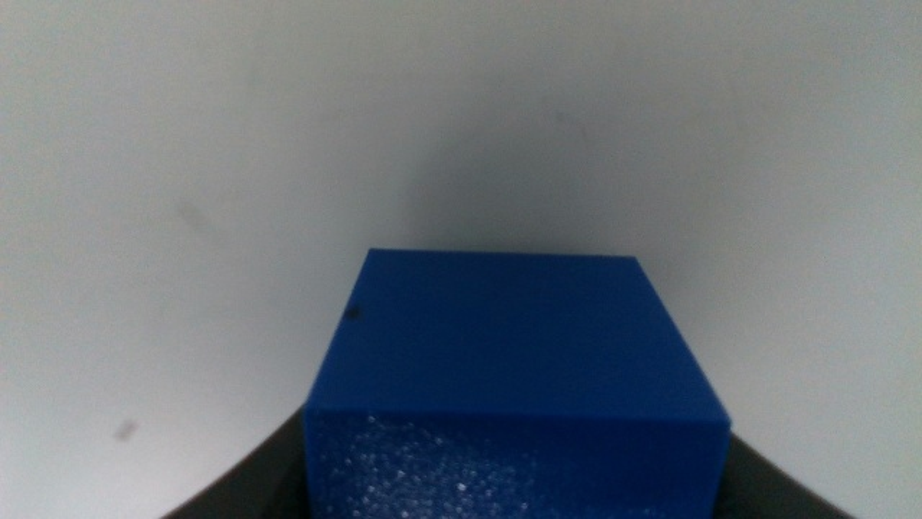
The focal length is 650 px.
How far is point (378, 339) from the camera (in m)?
0.10
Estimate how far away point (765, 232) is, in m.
0.15
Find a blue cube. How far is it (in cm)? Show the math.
Location: (513, 401)
Edges: (314, 383), (708, 385)
Size in pixels = sqrt((708 - 314)**2 + (385 - 383)**2) = 394 px
Actual size ~ 5.4 cm
Distance from the camera = focal length * actual size / size in pixels = 650 * 5.4 / 394 = 8.9 cm
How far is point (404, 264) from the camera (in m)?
0.13
